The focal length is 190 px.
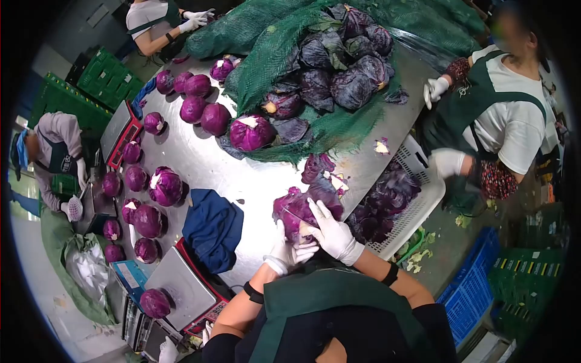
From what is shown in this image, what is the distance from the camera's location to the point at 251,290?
35.7 cm

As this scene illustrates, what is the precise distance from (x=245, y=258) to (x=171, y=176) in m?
0.36

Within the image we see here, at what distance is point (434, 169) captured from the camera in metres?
0.45

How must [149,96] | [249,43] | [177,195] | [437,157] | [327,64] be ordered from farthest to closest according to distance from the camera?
[149,96] → [249,43] → [177,195] → [327,64] → [437,157]

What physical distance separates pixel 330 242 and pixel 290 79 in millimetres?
482

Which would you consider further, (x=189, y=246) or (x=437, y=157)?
(x=189, y=246)

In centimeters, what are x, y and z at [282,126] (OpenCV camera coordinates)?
(-3.3, -17.3, 59.8)

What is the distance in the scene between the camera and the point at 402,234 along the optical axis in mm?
734

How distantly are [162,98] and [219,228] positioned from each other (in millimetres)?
726

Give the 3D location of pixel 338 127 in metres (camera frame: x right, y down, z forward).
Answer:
(0.143, -0.161, 0.557)

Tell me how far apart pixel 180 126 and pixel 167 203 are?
337 mm

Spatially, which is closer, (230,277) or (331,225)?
(331,225)

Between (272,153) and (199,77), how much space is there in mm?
446

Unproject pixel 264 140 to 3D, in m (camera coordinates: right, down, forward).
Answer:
(-0.081, -0.112, 0.525)

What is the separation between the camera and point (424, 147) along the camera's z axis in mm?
708

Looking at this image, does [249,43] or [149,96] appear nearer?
[249,43]

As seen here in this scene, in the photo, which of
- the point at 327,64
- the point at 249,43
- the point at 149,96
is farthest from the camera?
the point at 149,96

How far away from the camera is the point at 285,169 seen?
1.904 ft

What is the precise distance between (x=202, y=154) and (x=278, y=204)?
0.34 m

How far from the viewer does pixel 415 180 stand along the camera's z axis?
0.87 metres

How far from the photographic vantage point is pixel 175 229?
57.5 cm

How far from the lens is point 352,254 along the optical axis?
0.36 meters

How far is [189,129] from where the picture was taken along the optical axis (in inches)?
25.42
